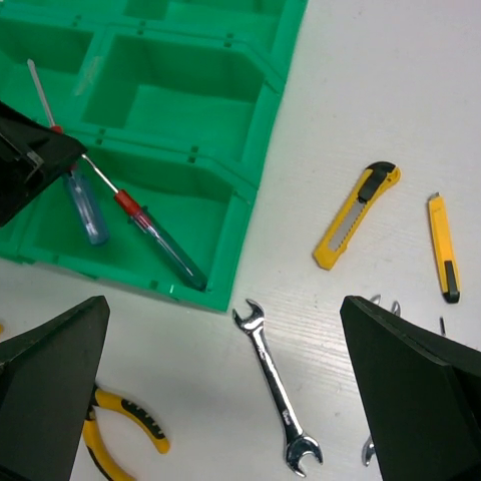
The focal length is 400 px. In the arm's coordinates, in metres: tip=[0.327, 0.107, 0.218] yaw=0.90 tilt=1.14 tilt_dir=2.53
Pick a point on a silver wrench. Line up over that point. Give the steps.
Silver wrench: pixel (300, 445)
Where the gripper would land: (253, 338)
Offset right in the picture ~ 0.037 m
Offset up in the picture ~ -0.090 m
Picture right, in the arm's axes = (cos(yaw), sin(yaw)) = (cos(0.90), sin(0.90)) = (0.622, 0.783)
Picture up, in the arm's axes = (-sin(yaw), cos(yaw)) = (-0.783, 0.622)
Move = offset right * picture right + offset up * picture up = 0.037 * (0.622, 0.783) + (-0.090) * (-0.783, 0.622) = (0.093, -0.027) m
New position = tip + move = (0.327, 0.107) + (0.093, -0.027) = (0.420, 0.080) m
Length of the move = sqrt(0.093**2 + (-0.027)**2) = 0.097 m
Lined up before the move (within 0.02 m)? 0.097 >= 0.02, so no
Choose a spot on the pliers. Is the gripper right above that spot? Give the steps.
Pliers: pixel (101, 398)
Where the gripper would land: (253, 338)
Offset right in the picture ~ -0.139 m
Offset up in the picture ~ -0.052 m
Picture right, in the arm's axes = (cos(yaw), sin(yaw)) = (cos(0.90), sin(0.90)) = (0.622, 0.783)
Picture up, in the arm's axes = (-sin(yaw), cos(yaw)) = (-0.783, 0.622)
Move = offset right * picture right + offset up * picture up = -0.139 * (0.622, 0.783) + (-0.052) * (-0.783, 0.622) = (-0.046, -0.141) m
New position = tip + move = (0.327, 0.107) + (-0.046, -0.141) = (0.281, -0.034) m
Length of the move = sqrt((-0.046)**2 + (-0.141)**2) = 0.148 m
Lined up (within 0.02 m)? 0.148 >= 0.02, so no
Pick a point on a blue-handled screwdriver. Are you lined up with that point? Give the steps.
Blue-handled screwdriver: pixel (79, 190)
Where the gripper would land: (253, 338)
Offset right in the picture ~ -0.127 m
Offset up in the picture ~ 0.107 m
Picture right, in the arm's axes = (cos(yaw), sin(yaw)) = (cos(0.90), sin(0.90)) = (0.622, 0.783)
Picture up, in the arm's axes = (-sin(yaw), cos(yaw)) = (-0.783, 0.622)
Move = offset right * picture right + offset up * picture up = -0.127 * (0.622, 0.783) + 0.107 * (-0.783, 0.622) = (-0.163, -0.033) m
New position = tip + move = (0.327, 0.107) + (-0.163, -0.033) = (0.164, 0.074) m
Length of the move = sqrt((-0.163)**2 + (-0.033)**2) = 0.166 m
Lined up (within 0.02 m)? 0.166 >= 0.02, so no
